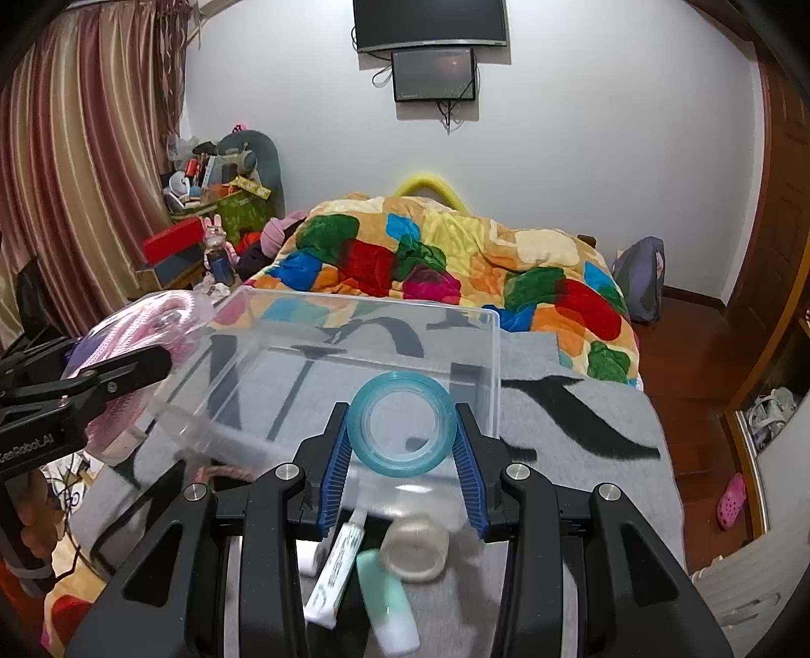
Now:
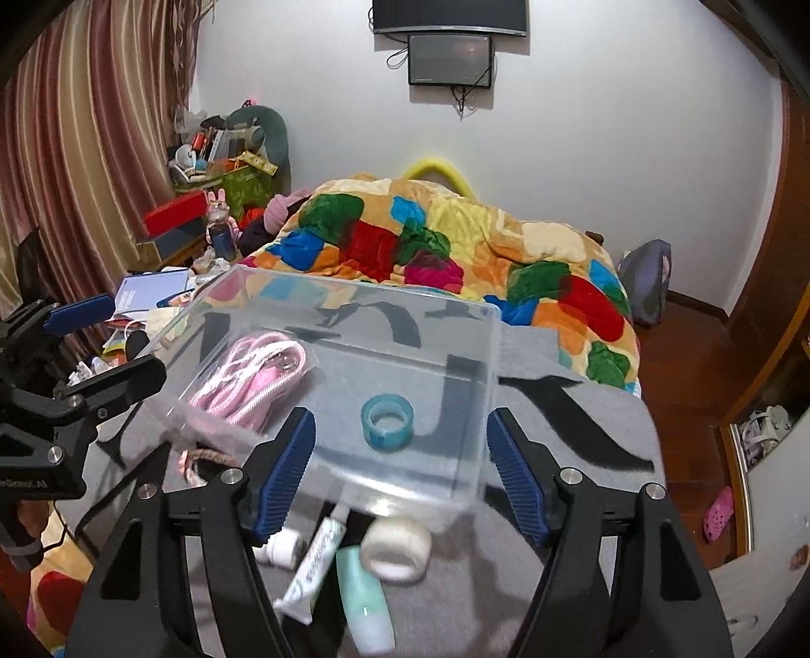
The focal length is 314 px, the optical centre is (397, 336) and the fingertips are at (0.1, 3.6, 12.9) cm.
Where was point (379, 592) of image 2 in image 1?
[401, 592]
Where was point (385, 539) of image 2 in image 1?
[403, 540]
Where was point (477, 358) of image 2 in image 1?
[479, 364]
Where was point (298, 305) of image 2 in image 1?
[302, 325]
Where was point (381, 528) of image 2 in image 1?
[399, 530]
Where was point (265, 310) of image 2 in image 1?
[270, 331]
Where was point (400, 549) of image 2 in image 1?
[419, 549]
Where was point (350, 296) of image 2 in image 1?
[351, 314]
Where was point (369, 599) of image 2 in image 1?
[391, 599]
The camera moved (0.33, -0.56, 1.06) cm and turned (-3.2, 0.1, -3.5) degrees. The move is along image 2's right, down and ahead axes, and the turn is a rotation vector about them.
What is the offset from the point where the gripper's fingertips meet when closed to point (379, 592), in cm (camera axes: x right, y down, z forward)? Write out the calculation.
In image 1: (401, 592)
Lens distortion: too large to triangulate
Depth ≈ 13.5 cm
Right of the camera ≈ -1.0 cm
Down from the camera ≈ 14.7 cm
From the fingertips = (right, down, depth) − fingertips = (-1.0, 14.7, 13.5) − (0.1, 3.6, 12.9) = (-1.1, 11.1, 0.6) cm
Between the fingers? no
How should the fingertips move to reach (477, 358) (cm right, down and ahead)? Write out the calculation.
In image 1: (479, 364)
Lens distortion: small
With the camera's turn undone = (479, 364) rotated by (3.2, -0.1, 3.5) degrees = (477, 351)
Parallax in y = 351 − 358 = -7 px, too small to triangulate
Depth ≈ 27.5 cm
Right of the camera ≈ 7.2 cm
Down from the camera ≈ 2.0 cm
From the fingertips = (right, down, depth) − fingertips = (7.2, 2.0, 27.5) − (0.1, 3.6, 12.9) = (7.1, -1.6, 14.6) cm
Between the fingers? no
